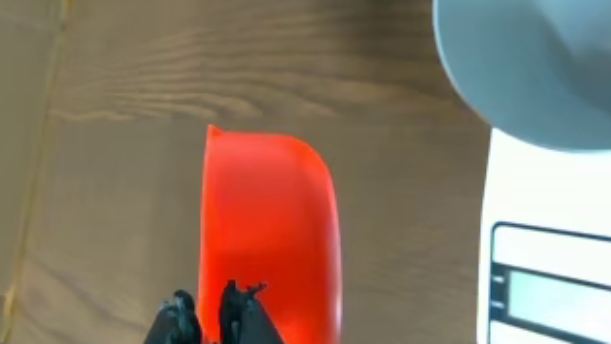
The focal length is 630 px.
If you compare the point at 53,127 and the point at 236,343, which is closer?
the point at 236,343

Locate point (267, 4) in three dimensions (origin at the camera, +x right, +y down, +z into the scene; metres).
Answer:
(-0.029, -0.125, 0.468)

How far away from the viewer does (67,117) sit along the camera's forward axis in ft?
2.558

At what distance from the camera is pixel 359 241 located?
366 mm

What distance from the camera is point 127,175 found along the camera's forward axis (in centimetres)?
60.9

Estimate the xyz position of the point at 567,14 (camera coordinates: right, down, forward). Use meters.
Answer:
(0.095, -0.059, 0.249)

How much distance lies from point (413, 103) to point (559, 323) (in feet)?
0.444

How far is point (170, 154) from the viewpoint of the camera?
0.547m

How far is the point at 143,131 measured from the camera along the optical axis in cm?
59.7

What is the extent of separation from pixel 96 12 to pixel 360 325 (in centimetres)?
57.2

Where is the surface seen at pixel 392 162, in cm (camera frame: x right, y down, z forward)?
(4.5, -0.6, 35.6)

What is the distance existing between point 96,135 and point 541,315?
54.4cm

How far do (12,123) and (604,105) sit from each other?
771 millimetres

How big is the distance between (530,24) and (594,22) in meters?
0.021

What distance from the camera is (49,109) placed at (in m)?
0.844

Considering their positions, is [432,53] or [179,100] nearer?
[432,53]

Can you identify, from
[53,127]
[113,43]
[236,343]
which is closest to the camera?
[236,343]

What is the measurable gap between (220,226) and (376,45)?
0.277 metres

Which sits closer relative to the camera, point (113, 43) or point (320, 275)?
point (320, 275)

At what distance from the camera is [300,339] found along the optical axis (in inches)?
4.60

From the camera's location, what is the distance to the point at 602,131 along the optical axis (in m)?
0.211

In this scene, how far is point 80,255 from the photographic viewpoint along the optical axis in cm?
66.8

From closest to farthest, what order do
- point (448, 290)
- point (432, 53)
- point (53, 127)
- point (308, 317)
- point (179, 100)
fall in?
point (308, 317) → point (448, 290) → point (432, 53) → point (179, 100) → point (53, 127)
